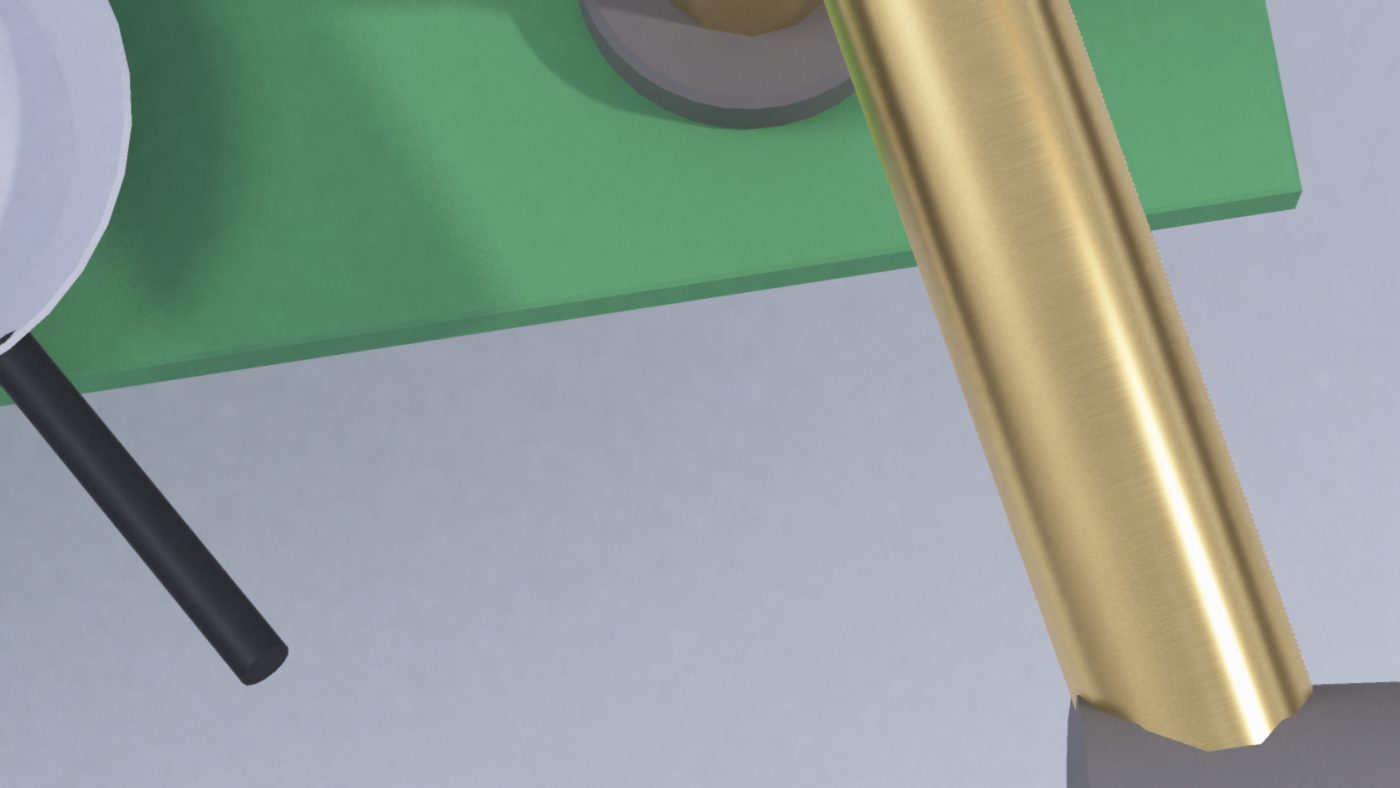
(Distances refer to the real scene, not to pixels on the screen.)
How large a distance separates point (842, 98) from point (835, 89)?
0.019 metres

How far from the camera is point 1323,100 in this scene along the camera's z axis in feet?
9.551

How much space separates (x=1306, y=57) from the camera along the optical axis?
2.917 meters

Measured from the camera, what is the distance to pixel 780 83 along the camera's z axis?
6.766 ft

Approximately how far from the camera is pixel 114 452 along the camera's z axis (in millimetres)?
2005

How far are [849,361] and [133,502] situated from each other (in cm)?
93.1

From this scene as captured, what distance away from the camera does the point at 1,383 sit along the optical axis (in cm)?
202.9

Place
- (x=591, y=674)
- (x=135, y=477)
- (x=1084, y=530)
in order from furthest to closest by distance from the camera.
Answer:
(x=591, y=674)
(x=135, y=477)
(x=1084, y=530)

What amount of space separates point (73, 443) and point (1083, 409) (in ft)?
1.419

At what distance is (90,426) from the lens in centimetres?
201.0

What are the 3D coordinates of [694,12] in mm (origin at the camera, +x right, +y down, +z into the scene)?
(-2, -150, 2059)

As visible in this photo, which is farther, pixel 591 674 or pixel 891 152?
pixel 591 674

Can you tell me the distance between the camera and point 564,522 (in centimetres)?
285.1

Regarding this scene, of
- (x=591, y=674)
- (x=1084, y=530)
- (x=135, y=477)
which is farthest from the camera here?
(x=591, y=674)

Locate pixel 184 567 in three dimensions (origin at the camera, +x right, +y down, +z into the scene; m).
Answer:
(-0.196, 0.066, 1.982)

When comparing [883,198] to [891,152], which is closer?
[891,152]

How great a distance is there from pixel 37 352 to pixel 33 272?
5.6 cm

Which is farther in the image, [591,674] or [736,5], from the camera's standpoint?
[591,674]

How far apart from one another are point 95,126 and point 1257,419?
3.190 feet

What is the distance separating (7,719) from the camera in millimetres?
2824

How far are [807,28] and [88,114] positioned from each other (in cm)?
28.8

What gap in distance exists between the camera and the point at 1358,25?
292.2cm

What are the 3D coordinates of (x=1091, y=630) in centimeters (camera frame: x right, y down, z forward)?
(13.5, 8.1, 179.7)
